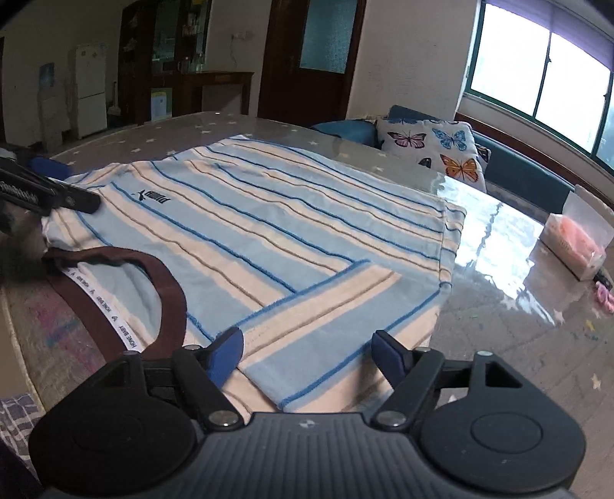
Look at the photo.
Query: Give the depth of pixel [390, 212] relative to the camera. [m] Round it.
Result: The distance from the camera to pixel [390, 212] is 0.34 m.
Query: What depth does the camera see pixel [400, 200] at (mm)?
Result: The depth of pixel [400, 200] is 376 mm.
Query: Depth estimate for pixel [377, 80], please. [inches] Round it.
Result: The depth of pixel [377, 80] is 67 in.
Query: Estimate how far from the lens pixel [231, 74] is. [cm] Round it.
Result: Pixel [231, 74] has a depth from the camera of 195 cm.
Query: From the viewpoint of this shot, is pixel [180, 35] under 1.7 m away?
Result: no
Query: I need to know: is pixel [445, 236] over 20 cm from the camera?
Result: yes
